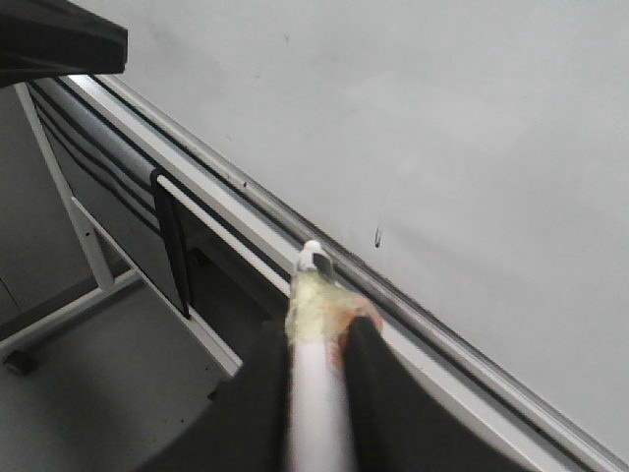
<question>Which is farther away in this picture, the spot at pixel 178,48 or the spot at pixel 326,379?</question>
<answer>the spot at pixel 178,48</answer>
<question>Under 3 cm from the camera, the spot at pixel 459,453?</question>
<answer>no</answer>
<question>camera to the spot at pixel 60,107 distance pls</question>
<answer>69.6 cm</answer>
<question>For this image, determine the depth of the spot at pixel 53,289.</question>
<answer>116.3 cm</answer>
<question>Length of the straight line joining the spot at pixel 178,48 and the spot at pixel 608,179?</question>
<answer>31.4 cm</answer>
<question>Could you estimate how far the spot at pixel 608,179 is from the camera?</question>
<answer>18.6 cm</answer>
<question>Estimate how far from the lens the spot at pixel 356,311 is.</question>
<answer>11.3 cm</answer>
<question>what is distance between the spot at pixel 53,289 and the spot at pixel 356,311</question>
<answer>123.9 cm</answer>
